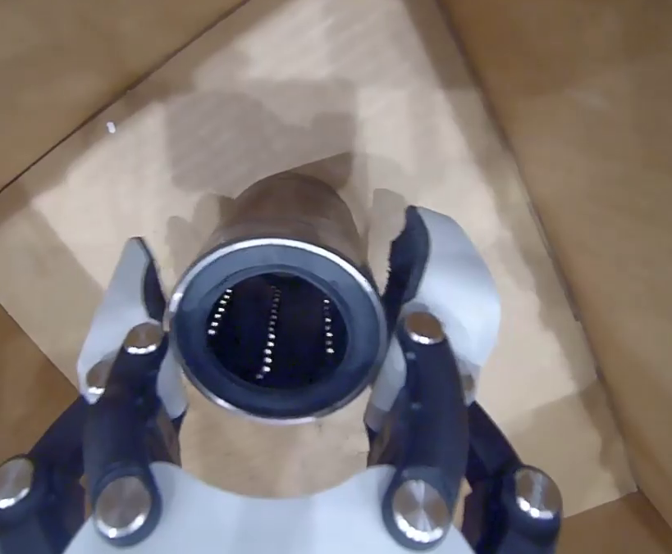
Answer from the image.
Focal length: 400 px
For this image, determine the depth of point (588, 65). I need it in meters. about 0.078 m
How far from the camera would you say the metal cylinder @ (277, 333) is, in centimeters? about 9.9 cm
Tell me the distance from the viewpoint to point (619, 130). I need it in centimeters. about 8.1 cm
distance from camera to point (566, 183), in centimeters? about 11.6 cm
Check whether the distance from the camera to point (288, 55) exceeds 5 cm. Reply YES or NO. YES
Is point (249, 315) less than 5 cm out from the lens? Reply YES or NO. NO
